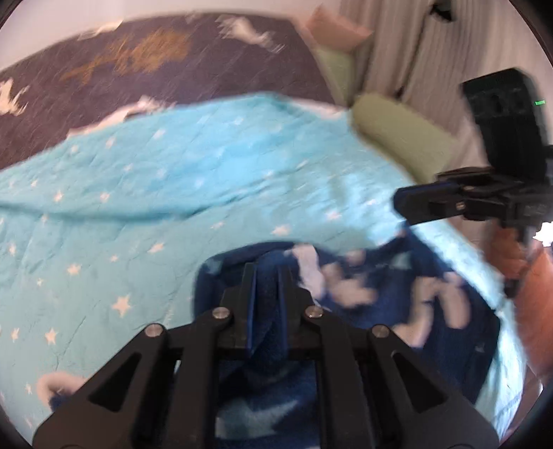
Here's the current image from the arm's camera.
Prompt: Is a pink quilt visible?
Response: no

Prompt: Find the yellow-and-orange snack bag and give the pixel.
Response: can't see any yellow-and-orange snack bag

Prompt: Could you tell me how far apart the surface at (177,201) and the turquoise star-print quilt near (177,191) really are in centimetres?
Response: 2.3

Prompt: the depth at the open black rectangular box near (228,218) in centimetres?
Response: no open black rectangular box in view

